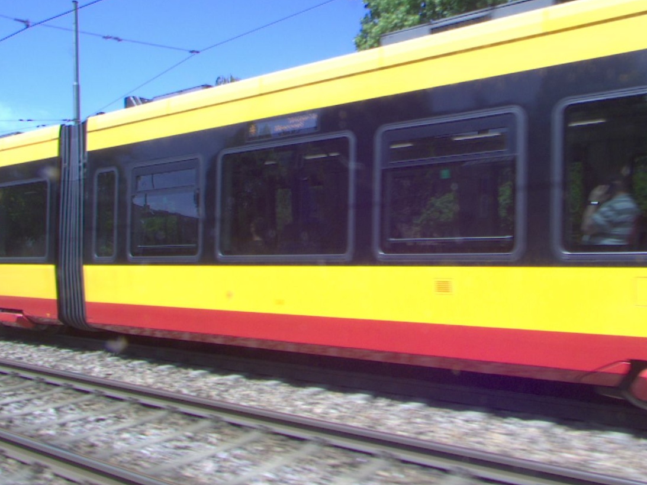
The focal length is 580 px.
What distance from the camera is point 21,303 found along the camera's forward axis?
10.4 meters

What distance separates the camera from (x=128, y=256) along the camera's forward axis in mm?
8333

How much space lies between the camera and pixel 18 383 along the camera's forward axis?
25.1 ft

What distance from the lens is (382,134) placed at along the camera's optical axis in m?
5.65

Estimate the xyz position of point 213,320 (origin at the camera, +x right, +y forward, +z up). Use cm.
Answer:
(-128, 721, -90)

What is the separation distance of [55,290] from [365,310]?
5903 millimetres

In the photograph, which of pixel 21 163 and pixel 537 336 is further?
pixel 21 163

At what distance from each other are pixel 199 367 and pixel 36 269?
11.6 feet

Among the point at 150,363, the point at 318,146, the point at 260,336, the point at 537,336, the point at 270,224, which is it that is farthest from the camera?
the point at 270,224

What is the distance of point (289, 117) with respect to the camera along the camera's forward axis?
654 cm

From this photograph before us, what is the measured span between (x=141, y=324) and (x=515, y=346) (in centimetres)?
531

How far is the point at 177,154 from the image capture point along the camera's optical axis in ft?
25.2

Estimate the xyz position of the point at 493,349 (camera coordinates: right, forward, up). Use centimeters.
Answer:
(147, 485, -89)

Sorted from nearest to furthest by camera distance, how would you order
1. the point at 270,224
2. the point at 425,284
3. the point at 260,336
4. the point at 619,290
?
the point at 619,290 < the point at 425,284 < the point at 260,336 < the point at 270,224

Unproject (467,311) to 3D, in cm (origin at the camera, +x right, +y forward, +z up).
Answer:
(128, 500, -59)

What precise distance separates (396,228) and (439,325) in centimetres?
99

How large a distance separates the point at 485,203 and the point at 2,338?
925cm

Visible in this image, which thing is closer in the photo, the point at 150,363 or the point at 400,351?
the point at 400,351

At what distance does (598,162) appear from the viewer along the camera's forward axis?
4296mm

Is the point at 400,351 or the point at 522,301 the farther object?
the point at 400,351

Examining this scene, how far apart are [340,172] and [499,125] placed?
4.24 meters

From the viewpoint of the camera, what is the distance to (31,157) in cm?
1022

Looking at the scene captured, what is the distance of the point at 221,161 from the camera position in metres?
7.14
